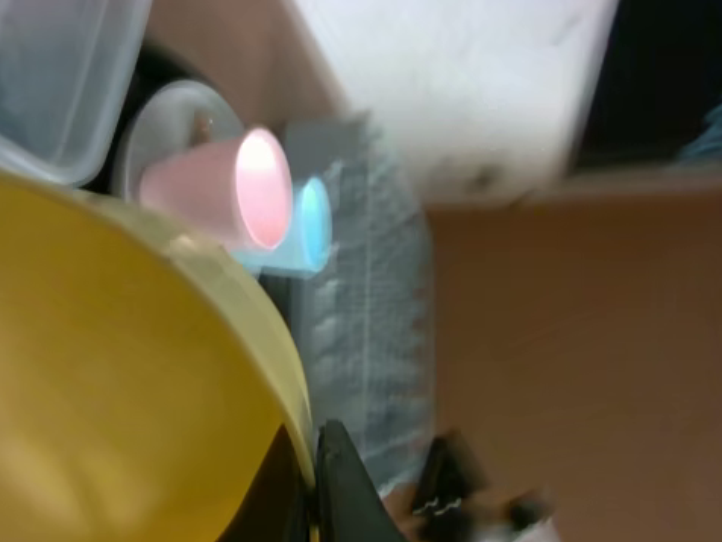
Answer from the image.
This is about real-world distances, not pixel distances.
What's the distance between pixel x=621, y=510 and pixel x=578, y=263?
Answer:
47.3 cm.
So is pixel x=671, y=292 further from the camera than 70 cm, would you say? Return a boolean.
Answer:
True
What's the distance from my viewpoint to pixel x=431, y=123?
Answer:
85.6 cm.
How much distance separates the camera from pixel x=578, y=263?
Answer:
107.4 cm.
